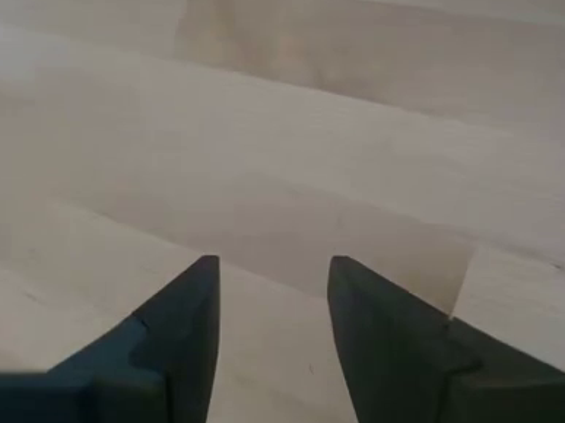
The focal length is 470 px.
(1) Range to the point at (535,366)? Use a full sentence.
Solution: From the lens, the point at (535,366) is about 6.6 cm away.
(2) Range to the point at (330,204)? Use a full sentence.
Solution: From the lens, the point at (330,204) is about 22.3 cm away.
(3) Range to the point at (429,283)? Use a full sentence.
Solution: From the lens, the point at (429,283) is about 20.9 cm away.
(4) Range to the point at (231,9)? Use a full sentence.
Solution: From the lens, the point at (231,9) is about 24.8 cm away.
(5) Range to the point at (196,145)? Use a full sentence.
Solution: From the lens, the point at (196,145) is about 24.4 cm away.
